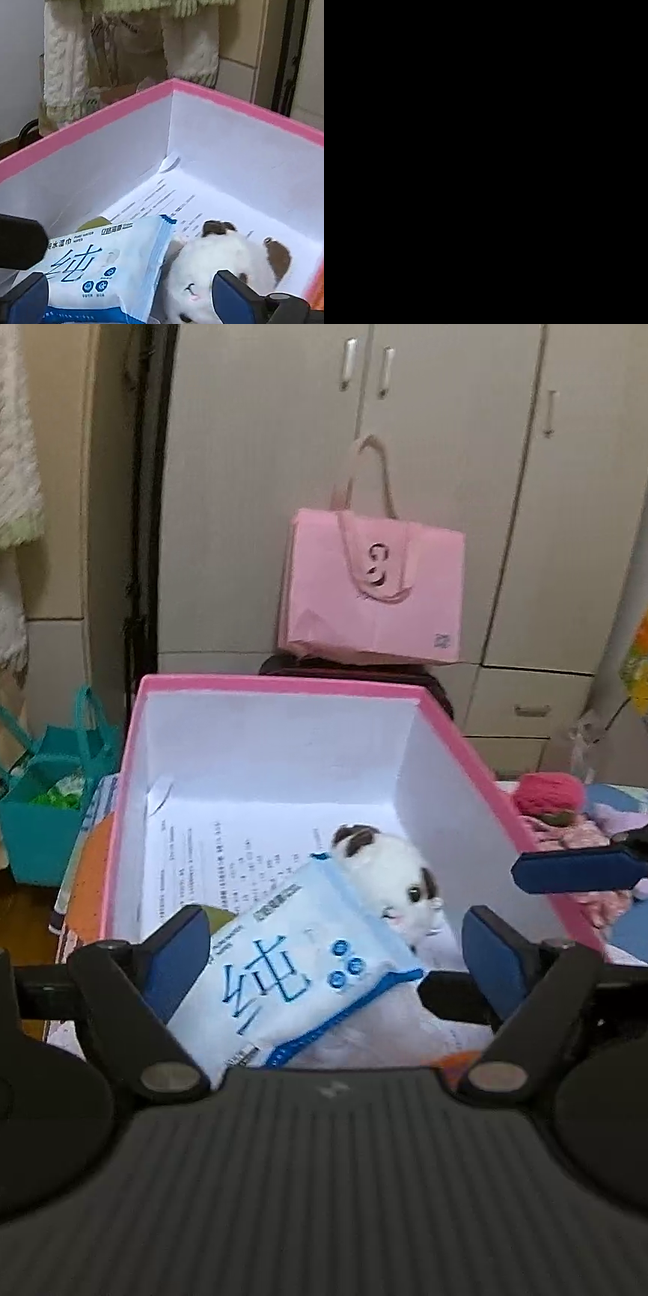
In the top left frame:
How far away does pixel (22, 118) sit from the point where this was shot?
Options: 43.0 cm | 154.9 cm | 81.6 cm | 294.1 cm
Answer: 154.9 cm
Between pixel (322, 30) and pixel (169, 19), how far is it?
Options: 79.0 cm | 46.7 cm
Answer: 46.7 cm
In three-dimensional space, how far apart are pixel (27, 56) and pixel (104, 0)?
Options: 71.5 cm | 141.2 cm | 278.7 cm | 36.2 cm
Answer: 71.5 cm
How much distance separates the camera from pixel (27, 56)?
Options: 144.1 cm | 87.1 cm | 394.6 cm | 238.4 cm
Answer: 144.1 cm
How far is pixel (157, 144) from me, looking through this camera?
Options: 40.5 cm | 88.0 cm
Answer: 40.5 cm
